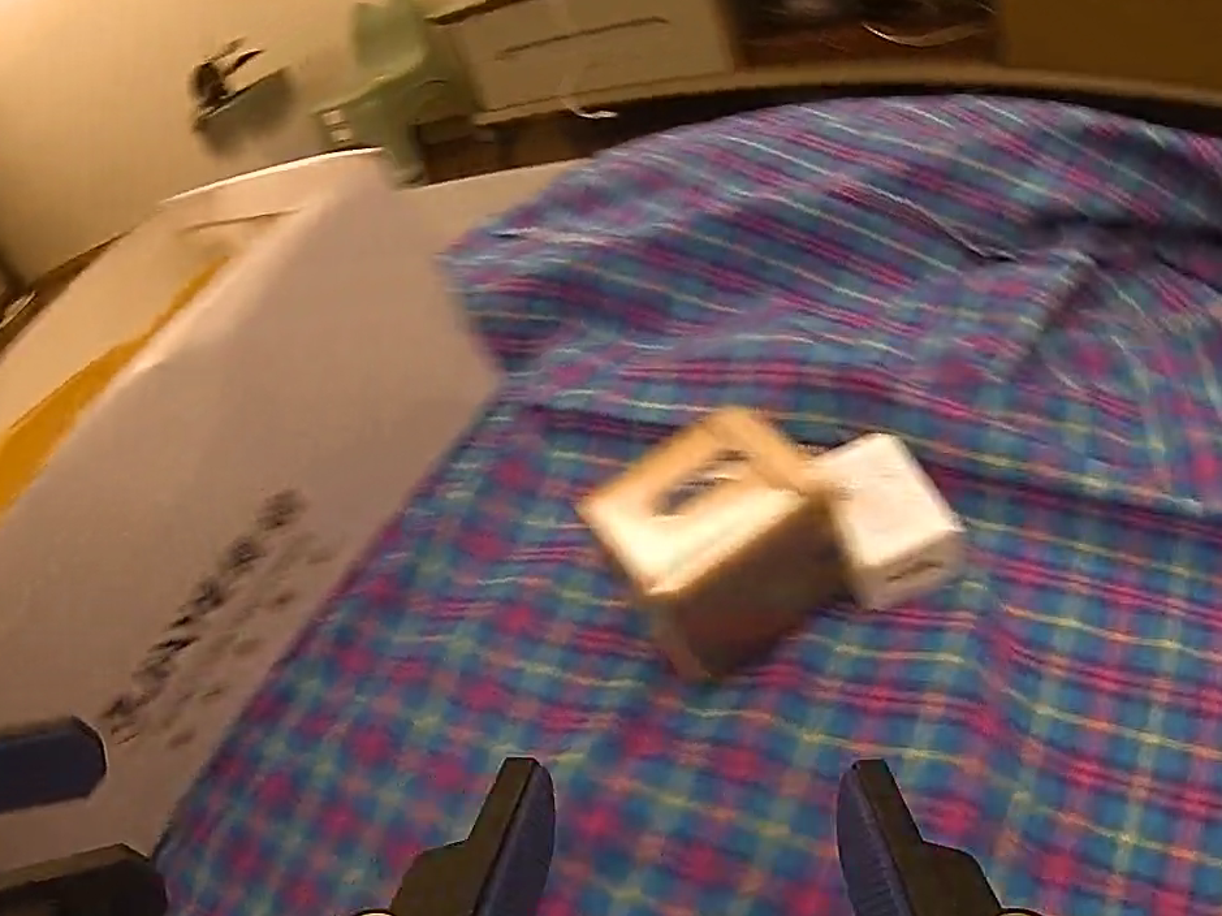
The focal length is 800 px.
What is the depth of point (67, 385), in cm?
32.4
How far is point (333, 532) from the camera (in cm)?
27.0
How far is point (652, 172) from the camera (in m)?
0.389
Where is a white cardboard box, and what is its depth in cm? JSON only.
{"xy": [184, 532], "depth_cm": 21.5}
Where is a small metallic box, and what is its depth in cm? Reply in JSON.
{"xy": [719, 532], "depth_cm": 18.9}
